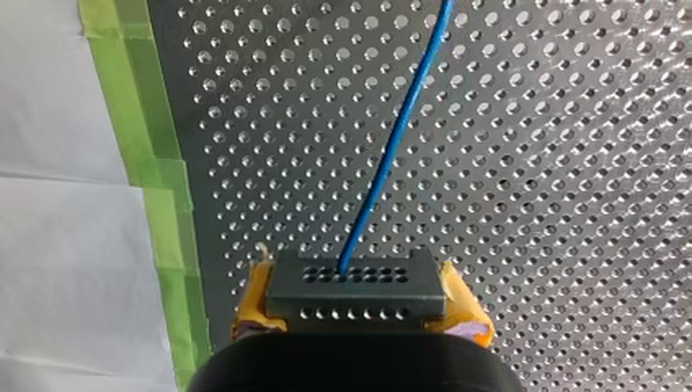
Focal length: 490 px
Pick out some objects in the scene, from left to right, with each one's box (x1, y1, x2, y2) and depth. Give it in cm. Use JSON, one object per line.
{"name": "white paper sheet", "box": [0, 178, 176, 392], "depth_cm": 49.7}
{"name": "white paper sheet", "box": [0, 0, 127, 185], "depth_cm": 39.0}
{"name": "green tape strip", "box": [80, 0, 211, 390], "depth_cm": 35.7}

